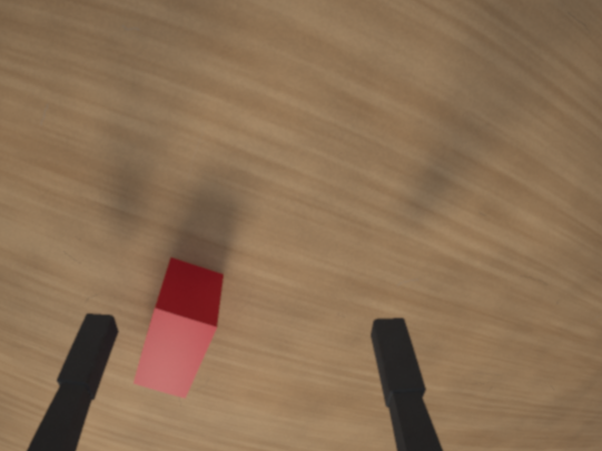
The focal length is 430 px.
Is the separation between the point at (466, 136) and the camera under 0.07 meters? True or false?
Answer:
False.
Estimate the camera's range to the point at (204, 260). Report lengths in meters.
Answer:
The distance between the lens and the point at (204, 260) is 0.13 meters.
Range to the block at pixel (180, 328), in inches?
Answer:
Along the camera's viewing axis, the block at pixel (180, 328) is 4 inches out.
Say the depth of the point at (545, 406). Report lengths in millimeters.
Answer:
From where the picture was taken, the point at (545, 406) is about 190 millimeters away.
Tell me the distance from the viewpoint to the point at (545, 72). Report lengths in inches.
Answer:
Seen from the camera, the point at (545, 72) lies at a depth of 4 inches.
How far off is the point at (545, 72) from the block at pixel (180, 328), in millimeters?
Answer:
A string stretched from the block at pixel (180, 328) to the point at (545, 72) would measure 123 millimeters.
